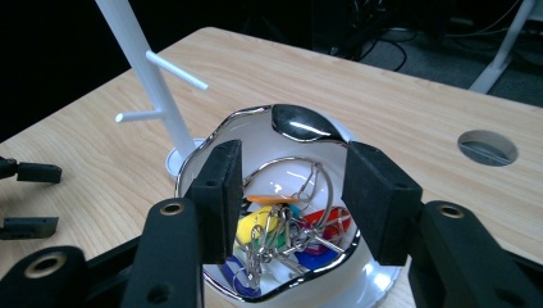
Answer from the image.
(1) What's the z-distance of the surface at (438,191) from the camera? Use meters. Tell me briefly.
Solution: The surface at (438,191) sits 0.249 m from the camera.
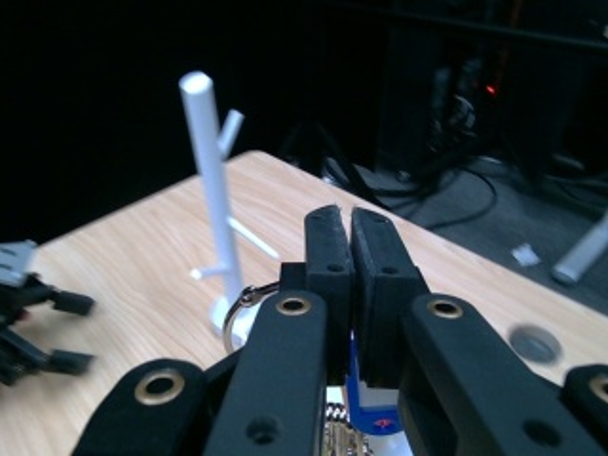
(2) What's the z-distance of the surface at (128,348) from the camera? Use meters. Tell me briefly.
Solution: The surface at (128,348) sits 0.430 m from the camera.
